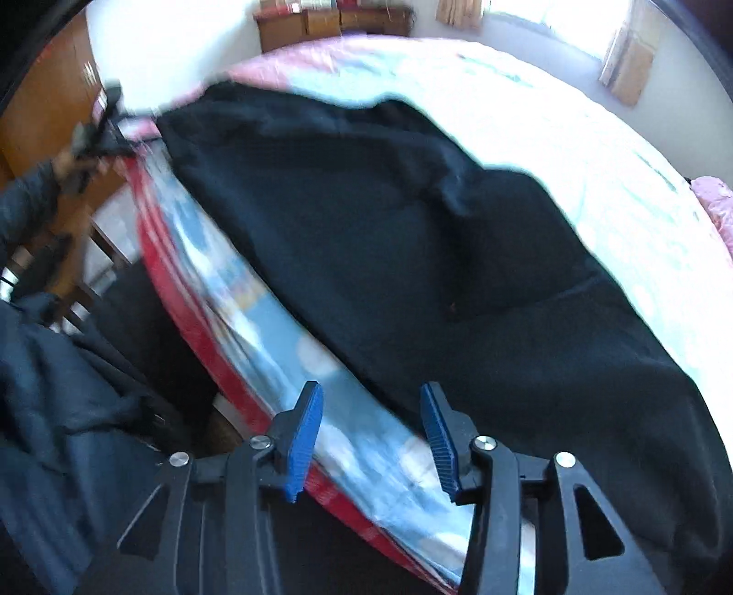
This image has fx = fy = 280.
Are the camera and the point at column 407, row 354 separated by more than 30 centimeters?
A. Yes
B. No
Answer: B
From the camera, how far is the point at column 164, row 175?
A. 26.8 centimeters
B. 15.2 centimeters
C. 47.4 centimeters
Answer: A
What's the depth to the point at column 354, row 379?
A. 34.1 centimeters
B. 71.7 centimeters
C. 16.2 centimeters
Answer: C
